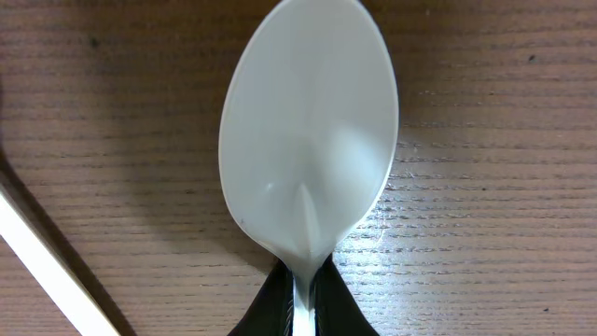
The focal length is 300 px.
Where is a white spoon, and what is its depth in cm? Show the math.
Location: (310, 125)
Endpoints: (219, 146), (385, 179)
Size in pixels = √((385 - 219)² + (179 - 146)²) = 169 px
True size ≈ 4.2 cm
Distance from the camera = focal length · true size / size in pixels = 300 · 4.2 / 169 = 7.5 cm
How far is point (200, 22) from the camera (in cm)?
6.2
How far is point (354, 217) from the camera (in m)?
0.08
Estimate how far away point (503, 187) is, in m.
0.08
